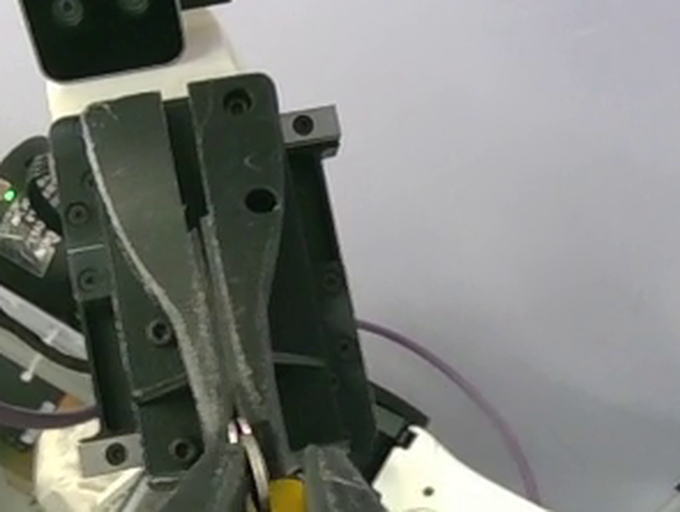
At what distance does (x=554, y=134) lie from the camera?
68.8 cm

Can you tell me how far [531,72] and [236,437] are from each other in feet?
1.852

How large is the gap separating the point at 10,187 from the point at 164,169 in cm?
12.2

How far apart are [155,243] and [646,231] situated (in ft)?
1.879

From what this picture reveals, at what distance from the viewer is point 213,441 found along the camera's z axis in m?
0.156

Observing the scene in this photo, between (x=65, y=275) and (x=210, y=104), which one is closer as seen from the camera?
(x=210, y=104)

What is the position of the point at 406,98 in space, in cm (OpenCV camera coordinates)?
(4.8, -11.5, 68.6)

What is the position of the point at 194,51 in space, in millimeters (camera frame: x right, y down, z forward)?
(-42, -58, 265)

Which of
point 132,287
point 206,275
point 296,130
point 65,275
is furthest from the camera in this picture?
point 65,275

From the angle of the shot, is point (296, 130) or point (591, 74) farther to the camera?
point (591, 74)

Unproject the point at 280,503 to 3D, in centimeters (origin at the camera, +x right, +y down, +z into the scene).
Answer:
(-1.0, 4.1, 14.7)

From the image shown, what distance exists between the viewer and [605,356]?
75.2 cm

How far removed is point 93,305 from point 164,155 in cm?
4.4

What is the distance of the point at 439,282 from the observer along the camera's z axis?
739 mm

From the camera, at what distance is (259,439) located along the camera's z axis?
0.505 feet

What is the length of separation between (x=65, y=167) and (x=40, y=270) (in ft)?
0.299

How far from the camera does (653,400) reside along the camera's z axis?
76.3 centimetres

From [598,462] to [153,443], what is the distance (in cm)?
64.9

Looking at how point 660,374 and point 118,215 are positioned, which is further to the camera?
point 660,374

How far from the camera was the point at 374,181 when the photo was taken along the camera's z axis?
2.336ft

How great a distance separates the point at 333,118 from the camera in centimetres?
25.5

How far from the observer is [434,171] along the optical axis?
27.77 inches

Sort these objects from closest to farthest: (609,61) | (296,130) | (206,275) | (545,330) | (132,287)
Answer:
(206,275), (132,287), (296,130), (609,61), (545,330)
